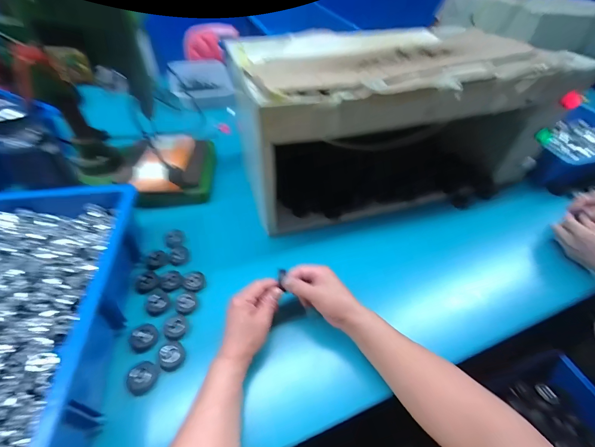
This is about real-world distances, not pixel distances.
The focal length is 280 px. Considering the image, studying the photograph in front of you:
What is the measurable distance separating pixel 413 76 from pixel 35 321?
2.351ft

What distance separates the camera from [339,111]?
433mm

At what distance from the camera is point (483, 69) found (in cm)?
55.1

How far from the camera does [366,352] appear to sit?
39.2 cm

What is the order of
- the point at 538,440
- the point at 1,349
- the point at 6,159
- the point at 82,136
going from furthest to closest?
1. the point at 82,136
2. the point at 6,159
3. the point at 1,349
4. the point at 538,440

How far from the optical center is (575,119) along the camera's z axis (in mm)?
1072

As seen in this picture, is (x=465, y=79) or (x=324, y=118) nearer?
(x=324, y=118)

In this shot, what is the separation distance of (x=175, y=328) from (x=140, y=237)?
0.648ft

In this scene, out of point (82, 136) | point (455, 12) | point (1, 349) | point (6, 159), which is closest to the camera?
point (1, 349)

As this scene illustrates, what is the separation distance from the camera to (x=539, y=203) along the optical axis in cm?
65.7

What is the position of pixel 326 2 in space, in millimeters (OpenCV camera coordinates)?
(113, -867, 1104)

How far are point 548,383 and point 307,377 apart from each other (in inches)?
22.97

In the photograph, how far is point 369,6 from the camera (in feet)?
3.501

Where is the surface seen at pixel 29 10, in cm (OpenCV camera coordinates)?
(-41.8, -33.1, 44.0)

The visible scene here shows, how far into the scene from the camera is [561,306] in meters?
0.591

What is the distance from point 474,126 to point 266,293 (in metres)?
0.663

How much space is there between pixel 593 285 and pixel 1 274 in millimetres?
1033

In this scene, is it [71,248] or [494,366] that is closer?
[71,248]

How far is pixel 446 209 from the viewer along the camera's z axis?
0.731 meters

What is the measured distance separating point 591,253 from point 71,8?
3.351ft

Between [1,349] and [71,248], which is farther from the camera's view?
[71,248]

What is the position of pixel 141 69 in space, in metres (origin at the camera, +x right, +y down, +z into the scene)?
(-0.295, -0.291, 0.534)

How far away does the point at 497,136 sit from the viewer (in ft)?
2.280
